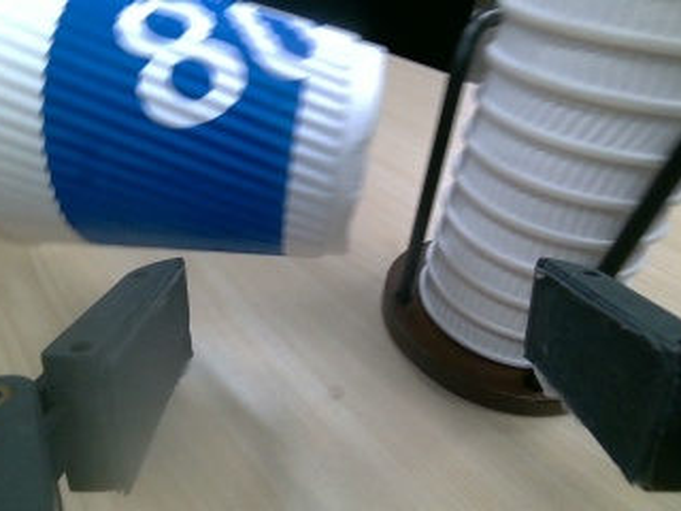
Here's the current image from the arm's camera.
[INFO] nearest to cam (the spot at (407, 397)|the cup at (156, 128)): The cup at (156, 128).
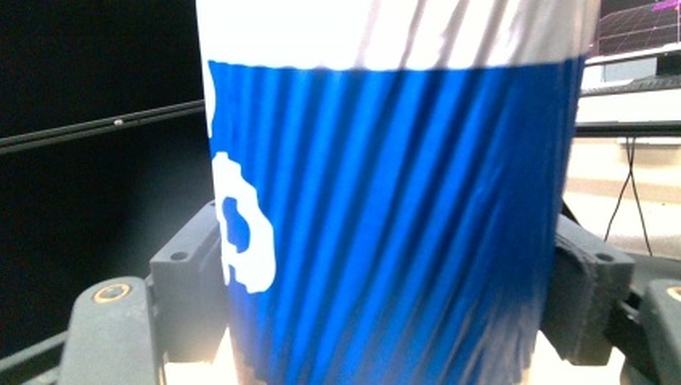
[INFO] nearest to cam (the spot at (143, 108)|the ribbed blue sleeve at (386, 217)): The ribbed blue sleeve at (386, 217).
